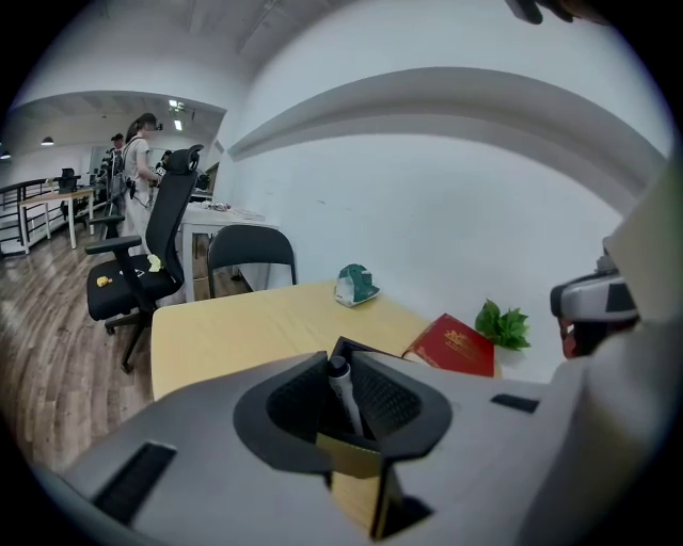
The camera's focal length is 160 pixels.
Give me the depth of the surface at x=406, y=330. No need to be exact.
40 centimetres
How far is the surface at x=275, y=166 from where the picture was taken? No need to be exact.
106 centimetres
Where in the image can you see a marker?
x=342, y=391
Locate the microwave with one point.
I can't find the microwave in this picture.
